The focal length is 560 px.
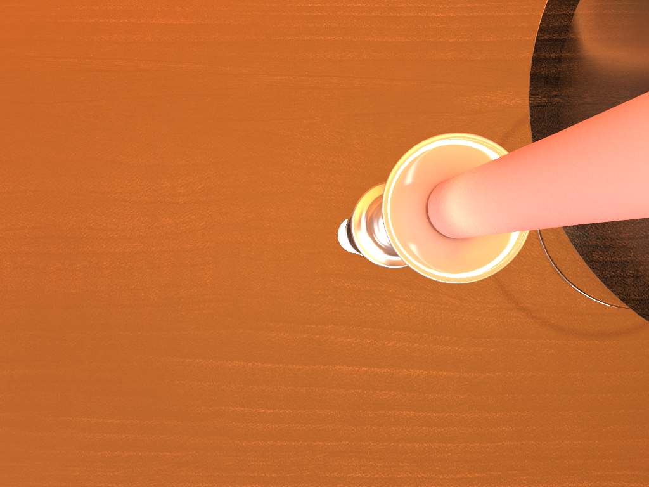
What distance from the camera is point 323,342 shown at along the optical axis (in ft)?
0.92

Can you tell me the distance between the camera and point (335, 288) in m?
0.28

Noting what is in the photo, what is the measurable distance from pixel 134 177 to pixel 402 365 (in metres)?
0.16

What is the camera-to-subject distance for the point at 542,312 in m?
0.28

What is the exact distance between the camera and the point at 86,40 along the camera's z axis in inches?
11.1

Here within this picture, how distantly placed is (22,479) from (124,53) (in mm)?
220

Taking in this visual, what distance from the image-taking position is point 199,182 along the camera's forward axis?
28 centimetres

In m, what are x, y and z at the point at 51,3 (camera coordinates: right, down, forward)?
(-0.14, -0.12, 0.28)

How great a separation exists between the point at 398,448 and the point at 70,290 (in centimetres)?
18

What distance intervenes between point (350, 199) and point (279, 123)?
5 centimetres

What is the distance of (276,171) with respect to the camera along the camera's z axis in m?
0.28

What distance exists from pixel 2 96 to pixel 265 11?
14 cm

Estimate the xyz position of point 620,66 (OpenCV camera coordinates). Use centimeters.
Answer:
(15, -9, 28)

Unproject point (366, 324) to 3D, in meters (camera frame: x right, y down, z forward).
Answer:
(0.02, 0.04, 0.28)

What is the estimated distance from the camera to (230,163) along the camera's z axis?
0.28 m

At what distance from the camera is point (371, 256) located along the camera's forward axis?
278 millimetres

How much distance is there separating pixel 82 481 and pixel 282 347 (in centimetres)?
12

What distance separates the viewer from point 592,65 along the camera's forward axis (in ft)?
0.93
